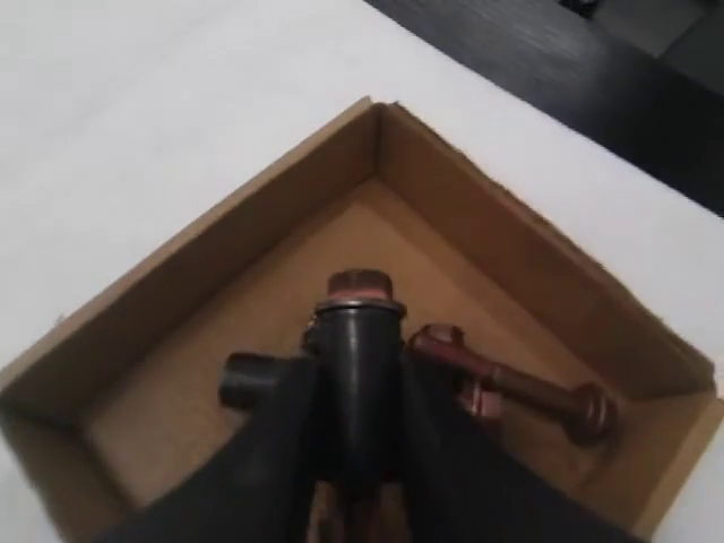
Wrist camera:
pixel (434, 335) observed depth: 7.6in
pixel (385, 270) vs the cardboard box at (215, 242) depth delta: 1.2in
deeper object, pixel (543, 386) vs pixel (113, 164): Pixel (113, 164)
